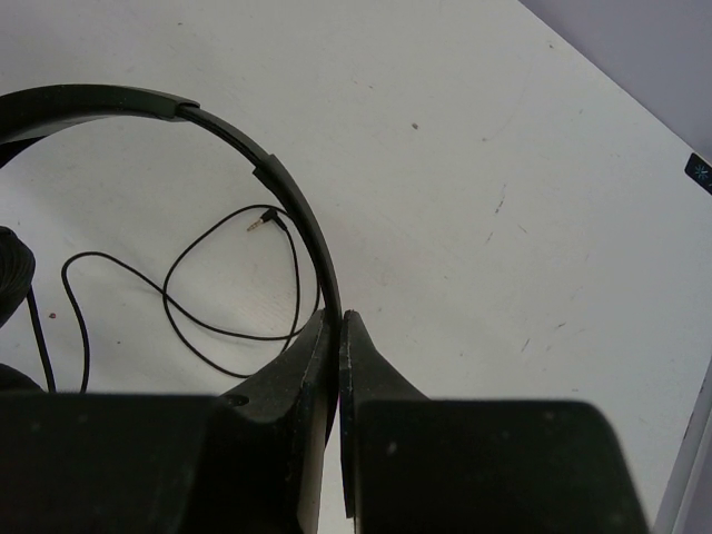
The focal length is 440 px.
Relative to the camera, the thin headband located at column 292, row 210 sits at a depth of 0.118 metres.
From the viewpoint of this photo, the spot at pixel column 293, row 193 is 0.117 metres away.
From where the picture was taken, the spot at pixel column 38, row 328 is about 0.307 metres away.
